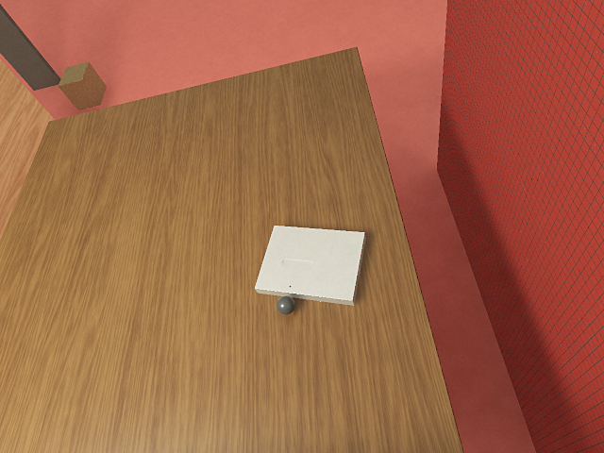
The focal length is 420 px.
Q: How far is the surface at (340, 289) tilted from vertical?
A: 90 degrees
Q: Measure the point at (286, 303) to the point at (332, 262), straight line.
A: 5.3 inches
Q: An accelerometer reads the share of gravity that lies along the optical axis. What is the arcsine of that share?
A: 54 degrees
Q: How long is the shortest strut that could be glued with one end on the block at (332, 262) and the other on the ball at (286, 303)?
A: 0.3 inches
